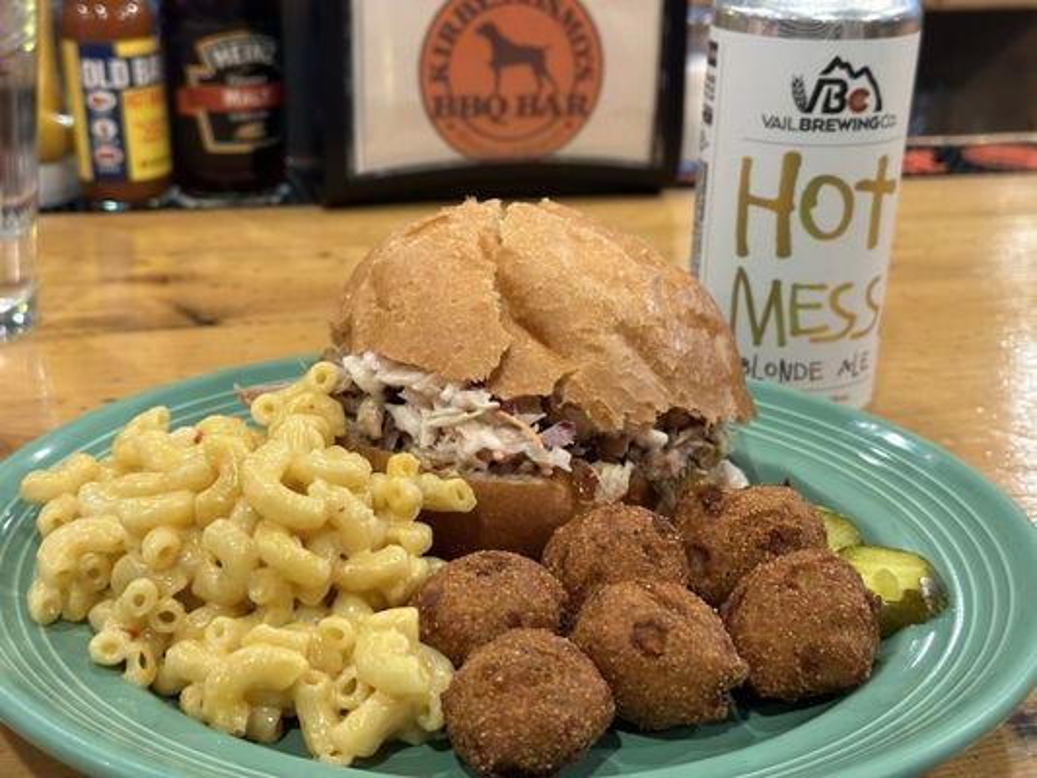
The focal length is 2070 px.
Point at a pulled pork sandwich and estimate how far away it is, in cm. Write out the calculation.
Location: (536, 368)
Opposite edges: (337, 318), (746, 419)
Size in the image = √((746 - 337)² + (419 - 318)²) = 421 px
Physical size ≈ 11.5 cm
Distance = focal length × physical size / size in the image = 2070 × 11.5 / 421 = 56.5 cm
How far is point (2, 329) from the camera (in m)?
0.739
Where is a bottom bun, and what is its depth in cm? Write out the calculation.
Location: (500, 512)
Opposite edges: (355, 446), (586, 508)
Size in the image = √((586 - 355)² + (508 - 446)²) = 239 px
Physical size ≈ 6.5 cm
Distance = focal length × physical size / size in the image = 2070 × 6.5 / 239 = 56.3 cm
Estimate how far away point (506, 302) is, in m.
0.569
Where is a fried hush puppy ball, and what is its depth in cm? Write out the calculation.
Location: (660, 654)
Opposite edges: (590, 598), (728, 708)
Size in the image = √((728 - 590)² + (708 - 598)²) = 176 px
Physical size ≈ 4.2 cm
Distance = focal length × physical size / size in the image = 2070 × 4.2 / 176 = 49.4 cm
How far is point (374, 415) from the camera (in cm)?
57.4
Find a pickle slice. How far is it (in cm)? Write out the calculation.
Location: (899, 586)
Opposite edges: (849, 547), (934, 615)
Size in the image = √((934 - 849)² + (615 - 547)²) = 109 px
Physical size ≈ 2.8 cm
Distance = focal length × physical size / size in the image = 2070 × 2.8 / 109 = 53.2 cm
